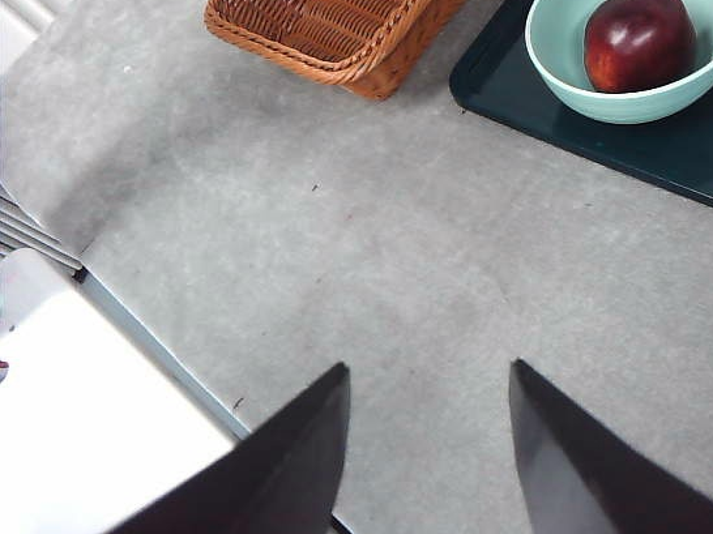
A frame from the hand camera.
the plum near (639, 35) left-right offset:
right by 0.12 m
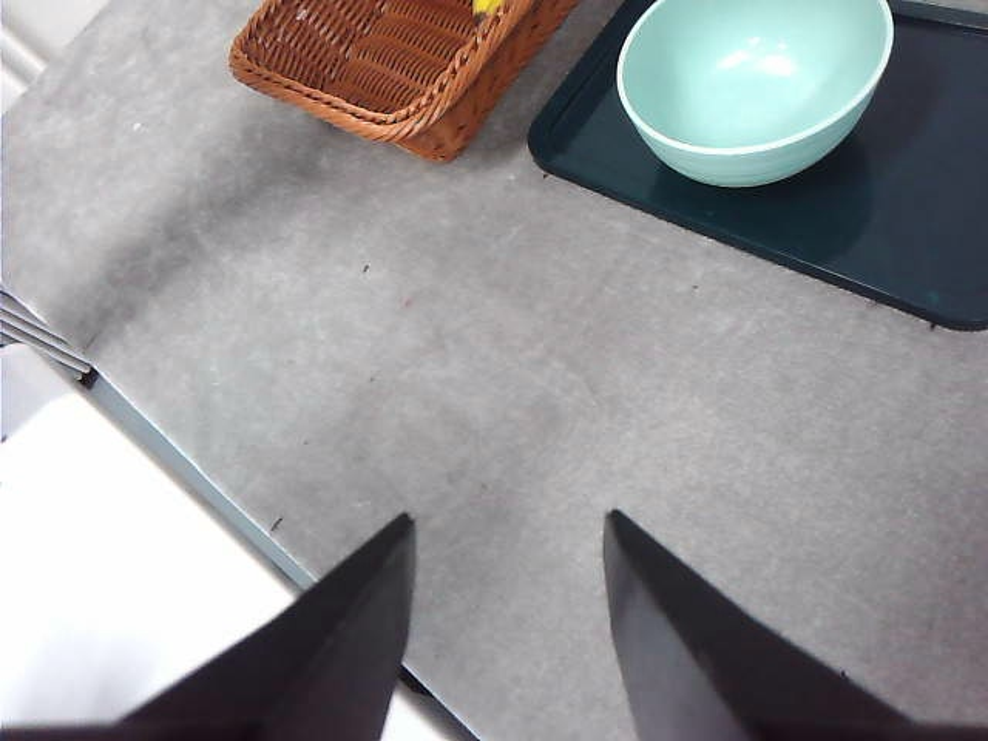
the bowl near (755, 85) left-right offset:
right by 0.13 m
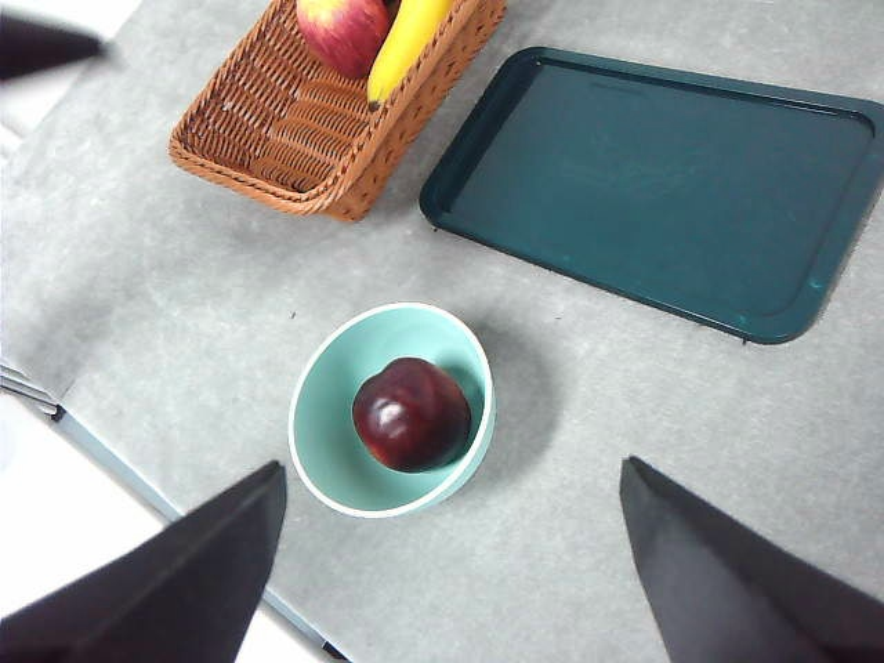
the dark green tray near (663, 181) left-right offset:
right by 0.13 m
